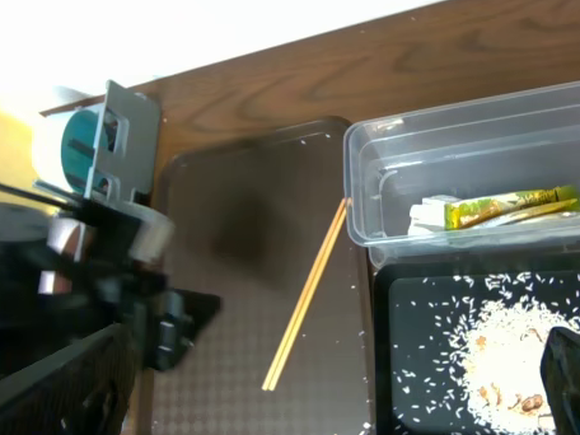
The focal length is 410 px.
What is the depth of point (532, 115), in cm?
42.4
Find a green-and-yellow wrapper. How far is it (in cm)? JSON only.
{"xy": [468, 213], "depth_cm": 42.8}
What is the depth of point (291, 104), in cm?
59.1
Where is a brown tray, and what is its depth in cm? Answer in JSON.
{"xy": [251, 193], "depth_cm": 56.0}
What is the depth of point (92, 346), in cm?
8.1
